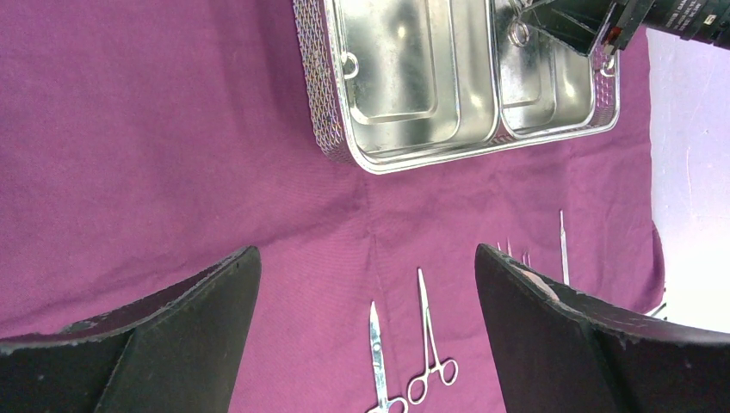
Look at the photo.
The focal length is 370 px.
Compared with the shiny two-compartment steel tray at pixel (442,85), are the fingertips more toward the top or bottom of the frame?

bottom

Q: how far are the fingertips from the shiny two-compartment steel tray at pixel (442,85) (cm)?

about 25.1 centimetres

